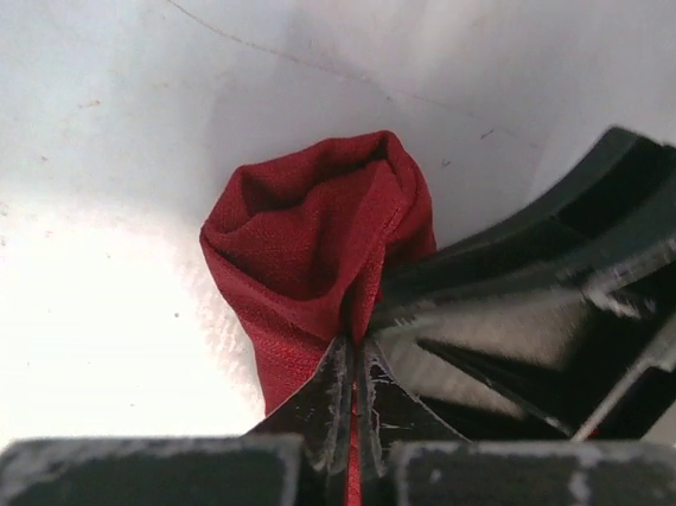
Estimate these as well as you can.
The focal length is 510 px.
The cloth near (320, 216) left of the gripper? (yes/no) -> yes
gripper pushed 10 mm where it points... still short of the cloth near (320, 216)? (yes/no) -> yes
